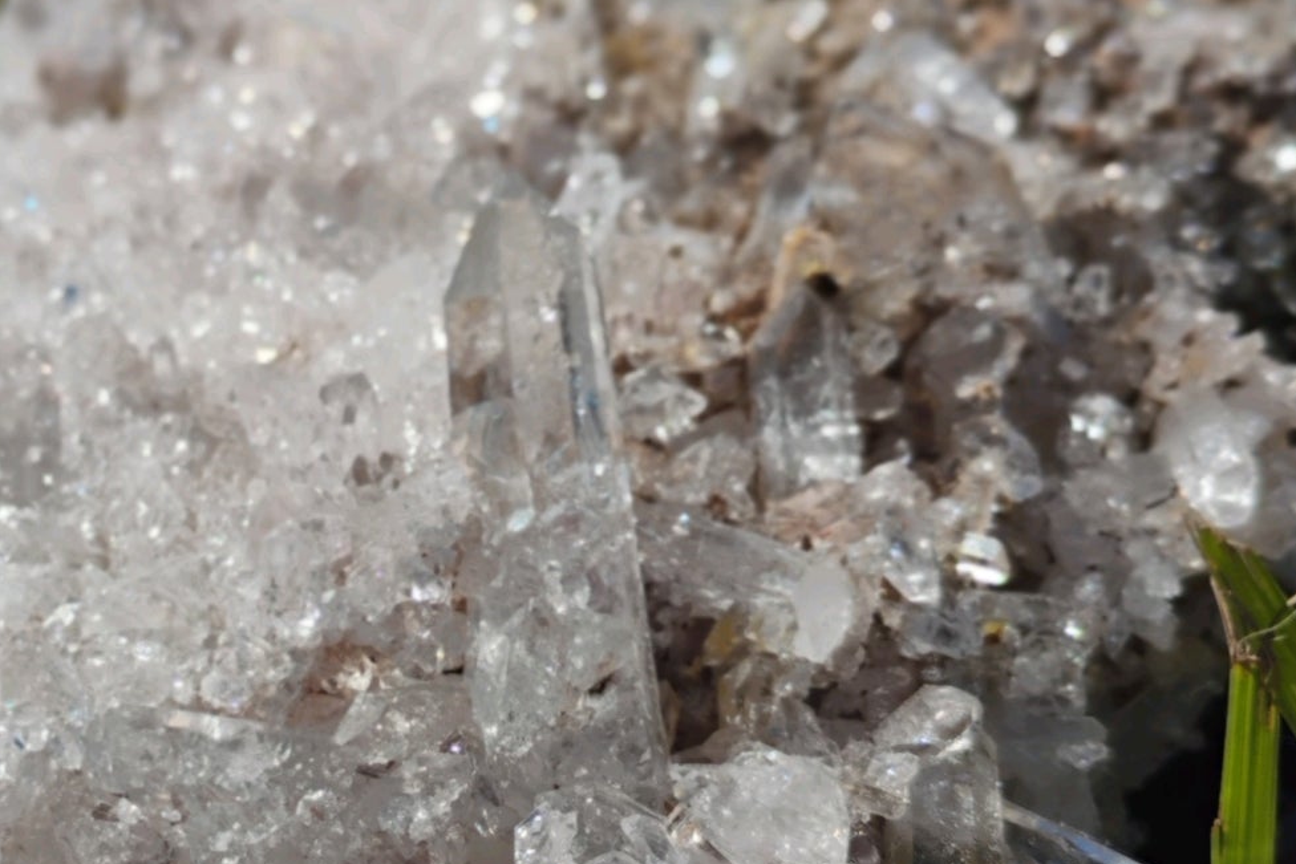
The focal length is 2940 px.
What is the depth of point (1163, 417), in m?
0.24
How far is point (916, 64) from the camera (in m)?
0.27
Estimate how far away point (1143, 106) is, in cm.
26.4
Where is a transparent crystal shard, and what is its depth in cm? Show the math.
Location: (547, 511)
Endpoints: (513, 195), (576, 771)
Size in the image = √((576 − 513)² + (771 − 195)²) = 579 px
Real size ≈ 4.4 cm
Distance = focal length × real size ÷ size in the image = 2940 × 4.4 ÷ 579 = 22.3 cm
